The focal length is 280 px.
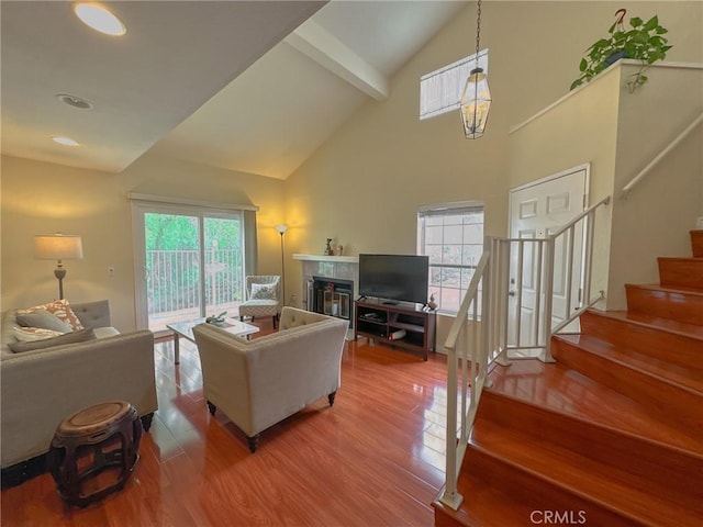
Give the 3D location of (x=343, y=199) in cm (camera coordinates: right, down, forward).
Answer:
(-14, -111, 482)

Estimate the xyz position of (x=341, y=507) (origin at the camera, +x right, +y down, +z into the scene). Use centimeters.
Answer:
(-6, 133, 153)

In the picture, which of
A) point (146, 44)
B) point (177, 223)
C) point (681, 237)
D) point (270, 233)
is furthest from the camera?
point (270, 233)

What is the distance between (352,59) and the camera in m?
3.51

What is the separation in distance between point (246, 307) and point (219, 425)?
2.61 meters

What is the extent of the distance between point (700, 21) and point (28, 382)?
5.03 metres

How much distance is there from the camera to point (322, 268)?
5102 millimetres

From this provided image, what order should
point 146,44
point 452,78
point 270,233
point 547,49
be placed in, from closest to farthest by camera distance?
1. point 146,44
2. point 547,49
3. point 452,78
4. point 270,233

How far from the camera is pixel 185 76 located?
168 cm

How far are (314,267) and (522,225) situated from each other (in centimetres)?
347

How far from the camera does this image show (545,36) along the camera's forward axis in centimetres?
282

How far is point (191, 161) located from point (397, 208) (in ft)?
11.5

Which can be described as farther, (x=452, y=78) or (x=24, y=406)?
(x=452, y=78)

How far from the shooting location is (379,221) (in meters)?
4.32

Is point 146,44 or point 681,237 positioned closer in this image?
point 146,44

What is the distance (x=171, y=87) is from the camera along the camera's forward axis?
5.89 ft

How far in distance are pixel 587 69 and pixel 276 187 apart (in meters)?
4.96

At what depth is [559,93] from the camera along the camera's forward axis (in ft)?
9.04

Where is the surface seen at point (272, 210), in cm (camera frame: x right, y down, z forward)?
(-161, -109, 577)

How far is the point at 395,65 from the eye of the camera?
3.91 m

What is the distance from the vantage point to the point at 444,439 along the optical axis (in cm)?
206

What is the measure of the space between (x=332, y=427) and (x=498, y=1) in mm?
4624
